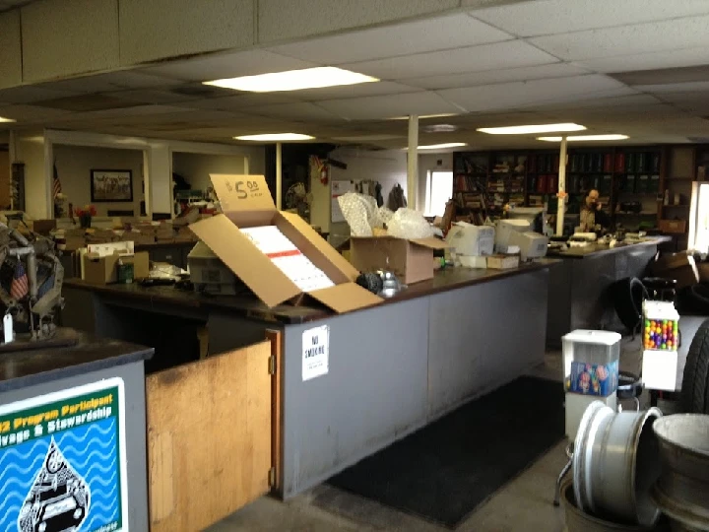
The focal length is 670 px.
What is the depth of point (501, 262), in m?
5.13
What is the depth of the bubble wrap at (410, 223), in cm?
427.3
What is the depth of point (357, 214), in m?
4.38
